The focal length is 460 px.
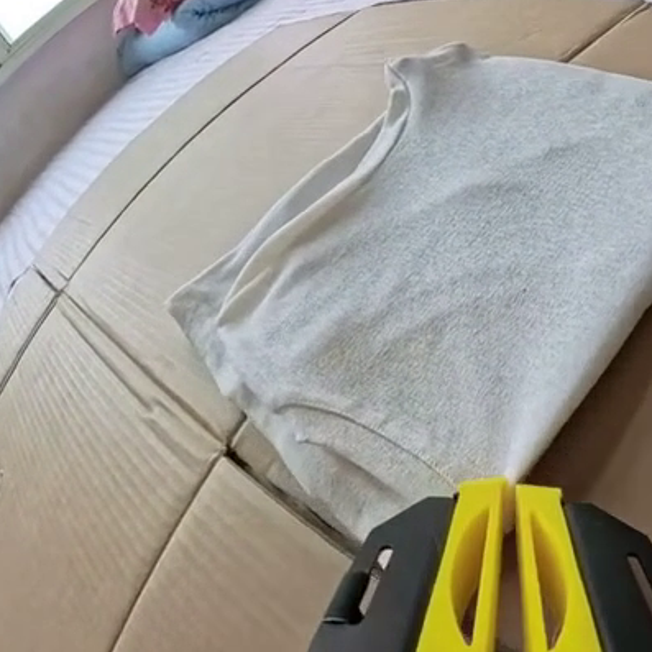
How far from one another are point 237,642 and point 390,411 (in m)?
0.17

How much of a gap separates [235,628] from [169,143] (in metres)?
0.84

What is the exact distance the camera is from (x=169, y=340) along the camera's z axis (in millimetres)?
450

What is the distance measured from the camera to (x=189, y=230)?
1.877 ft

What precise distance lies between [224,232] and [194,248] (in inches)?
1.65

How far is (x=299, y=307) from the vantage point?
1.074 ft

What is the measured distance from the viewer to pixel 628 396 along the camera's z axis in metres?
0.20

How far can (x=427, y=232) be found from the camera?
0.31 m

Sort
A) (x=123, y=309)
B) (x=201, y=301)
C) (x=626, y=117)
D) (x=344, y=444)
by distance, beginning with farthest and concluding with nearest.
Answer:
(x=123, y=309) > (x=201, y=301) > (x=626, y=117) > (x=344, y=444)

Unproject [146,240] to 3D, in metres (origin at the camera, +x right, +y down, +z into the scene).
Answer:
(-0.241, -0.122, 0.634)

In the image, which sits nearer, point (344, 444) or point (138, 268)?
point (344, 444)

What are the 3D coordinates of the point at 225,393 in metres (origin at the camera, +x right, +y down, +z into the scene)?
(-0.071, 0.044, 0.335)

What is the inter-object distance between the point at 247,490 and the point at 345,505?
0.09 m

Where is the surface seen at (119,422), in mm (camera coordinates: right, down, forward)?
(-197, 75, 426)

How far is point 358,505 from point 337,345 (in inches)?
3.88

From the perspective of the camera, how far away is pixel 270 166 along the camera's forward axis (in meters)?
0.56

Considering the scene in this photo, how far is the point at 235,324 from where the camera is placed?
1.197ft

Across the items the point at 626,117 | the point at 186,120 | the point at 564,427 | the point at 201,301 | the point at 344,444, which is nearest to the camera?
the point at 564,427

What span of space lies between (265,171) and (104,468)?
35.7 centimetres

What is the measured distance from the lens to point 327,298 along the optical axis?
0.32 meters

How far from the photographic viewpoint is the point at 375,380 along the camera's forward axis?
0.866 feet

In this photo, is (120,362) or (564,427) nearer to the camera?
(564,427)

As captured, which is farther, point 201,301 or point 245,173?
point 245,173
